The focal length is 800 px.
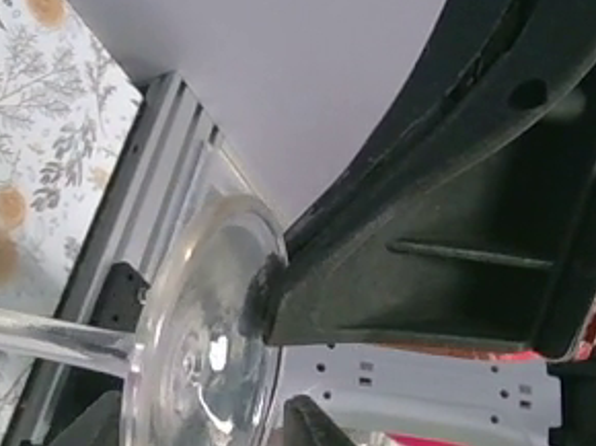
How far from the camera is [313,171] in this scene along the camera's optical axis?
0.845 metres

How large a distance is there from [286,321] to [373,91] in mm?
598

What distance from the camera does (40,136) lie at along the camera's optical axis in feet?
1.946

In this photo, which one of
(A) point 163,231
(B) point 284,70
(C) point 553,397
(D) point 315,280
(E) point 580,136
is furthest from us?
(B) point 284,70

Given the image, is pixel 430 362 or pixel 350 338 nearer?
pixel 350 338

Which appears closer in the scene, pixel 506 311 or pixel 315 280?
pixel 315 280

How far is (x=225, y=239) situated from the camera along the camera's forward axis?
150 millimetres

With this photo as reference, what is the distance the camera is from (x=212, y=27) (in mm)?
724

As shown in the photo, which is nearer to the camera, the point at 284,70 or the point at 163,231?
the point at 163,231

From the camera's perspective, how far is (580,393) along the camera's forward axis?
521 millimetres

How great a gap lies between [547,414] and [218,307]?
415 mm

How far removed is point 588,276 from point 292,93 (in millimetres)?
584

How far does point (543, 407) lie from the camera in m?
0.520

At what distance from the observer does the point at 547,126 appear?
202 mm

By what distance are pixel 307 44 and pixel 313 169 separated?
157mm

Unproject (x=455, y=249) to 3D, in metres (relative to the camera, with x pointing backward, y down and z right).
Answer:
(-0.196, 0.007, 0.037)

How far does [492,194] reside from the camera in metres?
0.204

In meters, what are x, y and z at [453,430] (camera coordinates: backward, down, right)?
(-0.515, 0.134, 0.099)

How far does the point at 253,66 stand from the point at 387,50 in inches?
4.83

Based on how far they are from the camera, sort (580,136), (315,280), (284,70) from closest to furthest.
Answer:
(315,280) → (580,136) → (284,70)

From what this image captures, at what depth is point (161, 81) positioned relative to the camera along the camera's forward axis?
0.767 metres

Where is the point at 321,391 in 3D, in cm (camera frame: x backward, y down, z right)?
(-50.7, 10.8, 1.5)

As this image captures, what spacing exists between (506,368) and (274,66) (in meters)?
0.358
